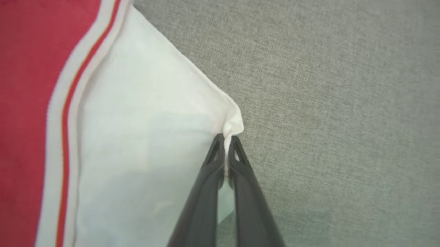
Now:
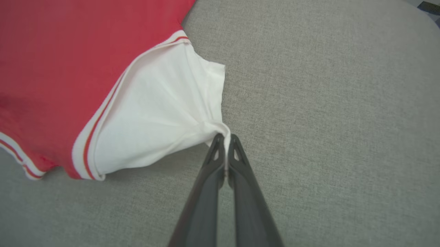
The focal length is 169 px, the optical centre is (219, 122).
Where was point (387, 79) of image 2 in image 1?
out of view
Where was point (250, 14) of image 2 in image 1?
[309, 82]
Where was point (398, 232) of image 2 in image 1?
out of view
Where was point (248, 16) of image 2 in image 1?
[306, 87]
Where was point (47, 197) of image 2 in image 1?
out of view
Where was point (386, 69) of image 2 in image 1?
out of view
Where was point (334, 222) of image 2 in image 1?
out of view
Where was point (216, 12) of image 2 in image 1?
[246, 78]
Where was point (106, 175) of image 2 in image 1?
out of view
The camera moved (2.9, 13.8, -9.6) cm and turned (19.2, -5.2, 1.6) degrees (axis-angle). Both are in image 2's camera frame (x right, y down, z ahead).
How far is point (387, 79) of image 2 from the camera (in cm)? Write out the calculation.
Match in image 1: out of view, so can't triangulate
Depth by eye ≈ 17.4 cm
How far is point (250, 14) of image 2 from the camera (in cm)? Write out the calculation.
Match in image 1: (309, 82)
Lens distortion: small
Without the rotation = (309, 82) rotated by (-19.2, 5.2, -1.6) degrees = (327, 136)
Parallax in y = 136 − 14 = 122 px
Pixels from centre = 136 − 122 = 14 px
Depth = (focal length × move down − pixels from centre × move ahead) / parallax = (169 × 13.8 − 14 × (-9.6)) / 122 = (2332.2 − (-134.4)) / 122 = 2466.6 / 122 = 20.2 cm
